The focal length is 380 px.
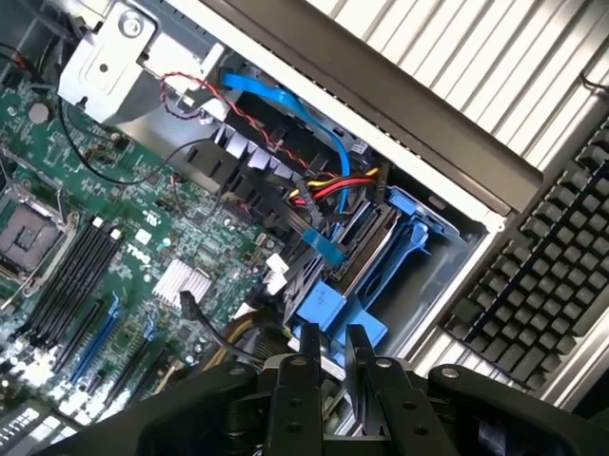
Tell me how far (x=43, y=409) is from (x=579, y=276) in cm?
56.8

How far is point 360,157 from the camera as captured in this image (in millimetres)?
250

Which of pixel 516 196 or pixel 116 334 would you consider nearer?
pixel 516 196

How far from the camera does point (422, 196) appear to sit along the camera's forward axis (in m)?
0.235

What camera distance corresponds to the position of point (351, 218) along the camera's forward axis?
261mm

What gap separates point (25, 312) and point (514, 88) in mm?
555

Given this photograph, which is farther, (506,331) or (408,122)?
(506,331)

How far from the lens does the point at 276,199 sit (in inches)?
8.32

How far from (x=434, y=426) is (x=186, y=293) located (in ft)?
0.947

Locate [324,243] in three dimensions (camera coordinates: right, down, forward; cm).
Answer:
(1.1, 0.6, 19.6)

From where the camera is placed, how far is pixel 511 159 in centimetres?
22.0

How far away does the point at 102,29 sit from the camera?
0.908ft

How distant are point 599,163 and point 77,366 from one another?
0.557 meters

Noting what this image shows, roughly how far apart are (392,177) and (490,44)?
24.5cm

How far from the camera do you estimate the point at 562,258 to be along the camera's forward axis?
1.211 ft

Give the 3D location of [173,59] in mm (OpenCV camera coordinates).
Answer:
(-99, -131, 281)

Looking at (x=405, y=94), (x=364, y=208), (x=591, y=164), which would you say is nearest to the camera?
(x=405, y=94)

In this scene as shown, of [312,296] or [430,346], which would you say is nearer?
[312,296]

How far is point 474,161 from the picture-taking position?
8.54 inches

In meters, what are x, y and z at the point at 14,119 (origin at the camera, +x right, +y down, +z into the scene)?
(-0.286, -0.112, 0.365)

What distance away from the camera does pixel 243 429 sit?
0.100 m

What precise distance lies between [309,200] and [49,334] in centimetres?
35.1

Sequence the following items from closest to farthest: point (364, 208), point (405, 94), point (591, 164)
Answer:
point (405, 94) < point (364, 208) < point (591, 164)
